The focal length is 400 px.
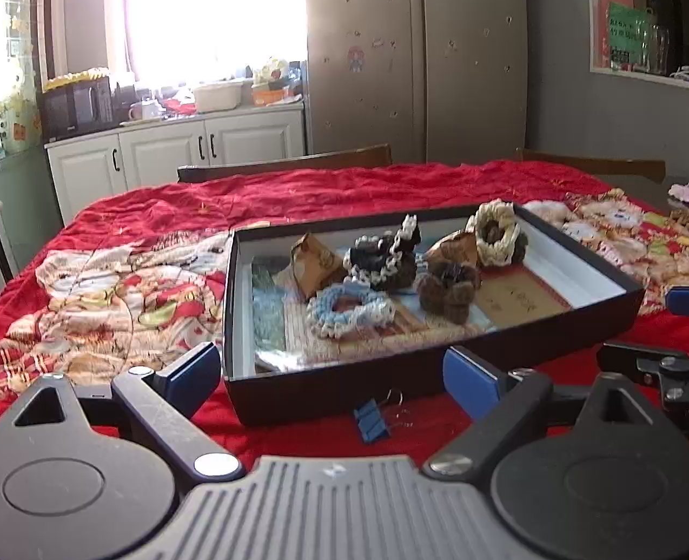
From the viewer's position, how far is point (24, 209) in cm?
160.2

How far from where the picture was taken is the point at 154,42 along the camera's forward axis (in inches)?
72.39

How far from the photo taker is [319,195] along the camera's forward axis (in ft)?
1.89

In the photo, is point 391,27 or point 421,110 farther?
point 421,110

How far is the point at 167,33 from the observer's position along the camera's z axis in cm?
182.8

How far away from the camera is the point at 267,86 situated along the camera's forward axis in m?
1.80

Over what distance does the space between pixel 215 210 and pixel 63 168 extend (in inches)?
68.97

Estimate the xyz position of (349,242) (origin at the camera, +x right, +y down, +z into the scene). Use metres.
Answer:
(0.005, -0.039, 0.416)

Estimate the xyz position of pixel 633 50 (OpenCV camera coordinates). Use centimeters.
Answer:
(97.2, -73.6, 91.6)

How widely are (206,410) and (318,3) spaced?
143.6cm

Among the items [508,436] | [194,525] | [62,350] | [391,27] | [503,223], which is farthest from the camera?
[391,27]

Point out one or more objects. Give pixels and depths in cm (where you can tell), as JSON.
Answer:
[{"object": "shallow black box", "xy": [575, 265], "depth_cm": 35.0}, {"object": "red quilt", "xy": [151, 209], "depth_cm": 55.1}, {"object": "blue scrunchie", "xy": [348, 308]}, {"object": "blue binder clip", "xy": [373, 418], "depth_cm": 22.6}]

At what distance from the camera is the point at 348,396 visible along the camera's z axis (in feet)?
0.75

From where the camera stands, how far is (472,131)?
149.9cm

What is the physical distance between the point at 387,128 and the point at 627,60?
952 millimetres

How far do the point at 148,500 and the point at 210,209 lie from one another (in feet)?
1.78

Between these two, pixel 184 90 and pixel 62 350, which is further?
pixel 184 90

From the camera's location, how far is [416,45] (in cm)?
131.4
